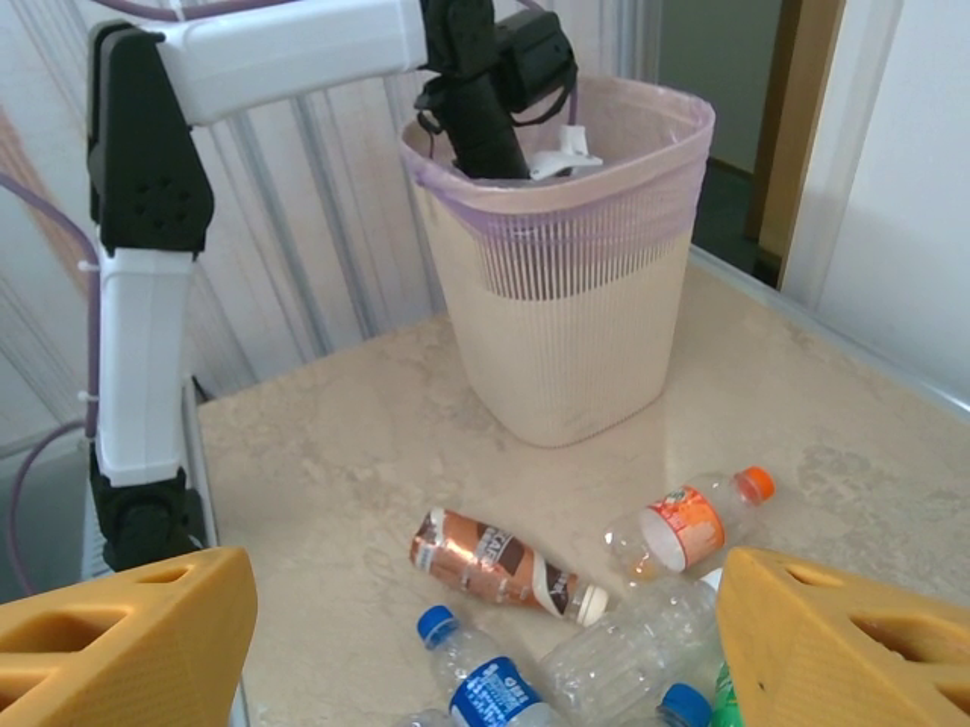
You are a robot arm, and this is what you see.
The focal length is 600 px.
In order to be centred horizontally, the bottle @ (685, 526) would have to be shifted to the left.
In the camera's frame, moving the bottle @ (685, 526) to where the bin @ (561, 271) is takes 9.9cm left, 20.4cm up and 0.7cm forward.
